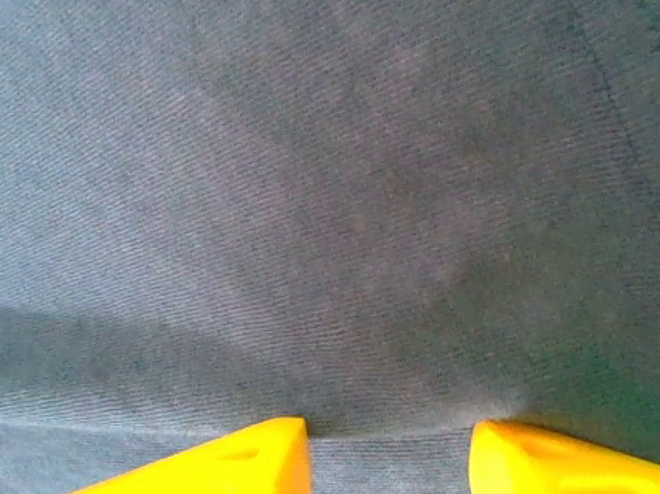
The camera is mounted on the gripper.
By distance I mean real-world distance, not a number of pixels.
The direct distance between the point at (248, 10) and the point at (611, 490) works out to 7.4 cm.
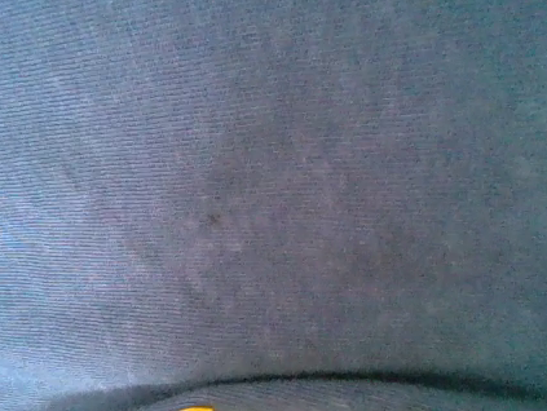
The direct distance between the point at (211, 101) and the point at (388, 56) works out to 2.5 cm.
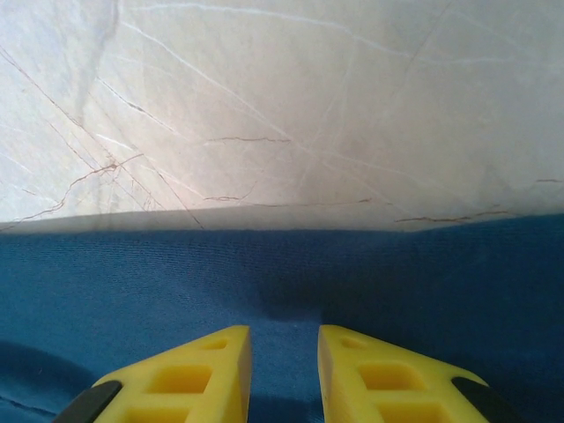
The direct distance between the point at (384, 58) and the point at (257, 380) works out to 10.2 cm.
